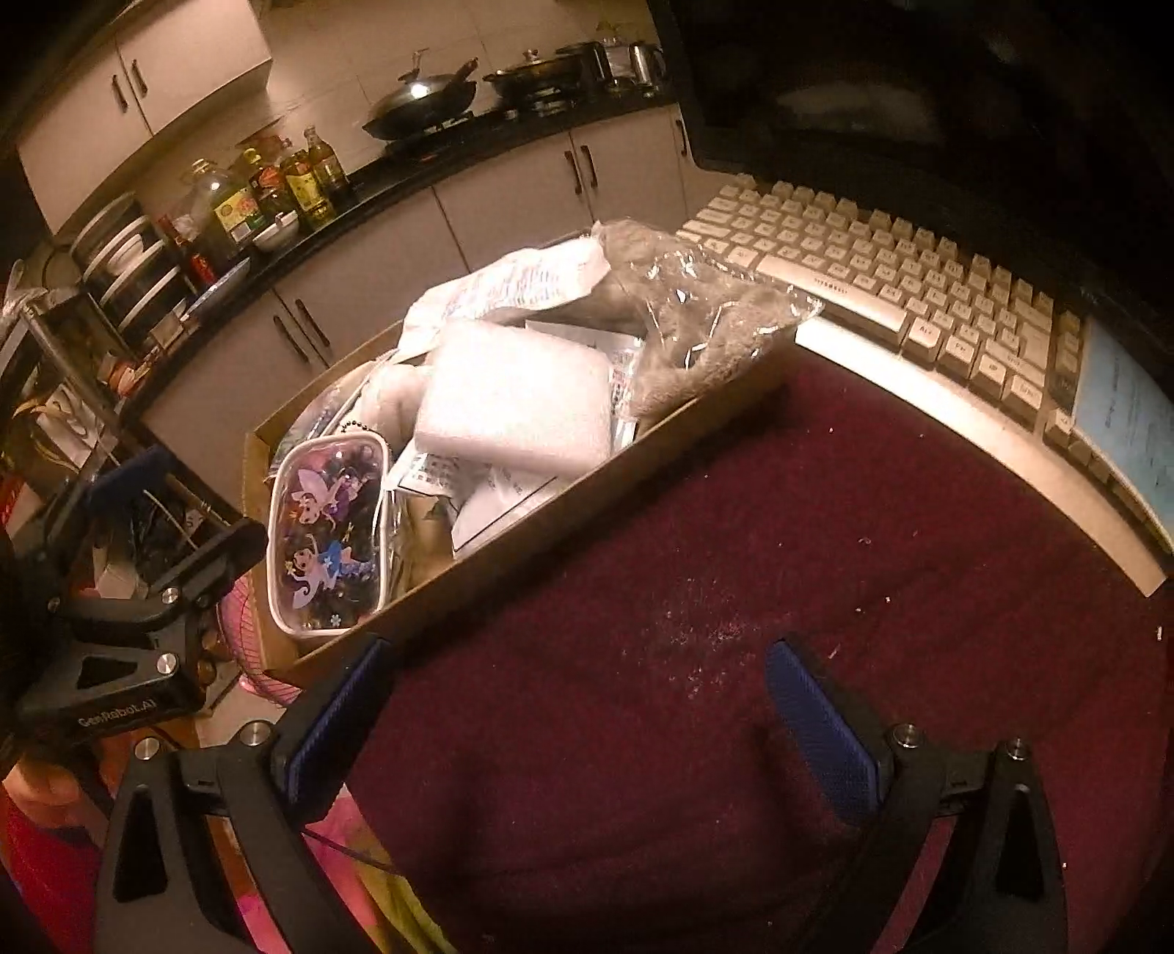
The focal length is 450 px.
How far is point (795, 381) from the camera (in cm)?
22.6
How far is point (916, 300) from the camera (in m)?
0.202
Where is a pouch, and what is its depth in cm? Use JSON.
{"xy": [323, 536], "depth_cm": 18.4}
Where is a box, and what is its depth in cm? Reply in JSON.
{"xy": [514, 536], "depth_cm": 17.4}
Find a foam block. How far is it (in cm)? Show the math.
Location: (514, 397)
Edges: (426, 383), (612, 418)
Apparent size = √((612 − 426)² + (418 − 383)²) = 189 px
Physical size ≈ 8.4 cm
Distance = focal length × physical size ÷ apparent size = 450 × 8.4 ÷ 189 = 20.0 cm
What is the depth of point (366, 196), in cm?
72.8
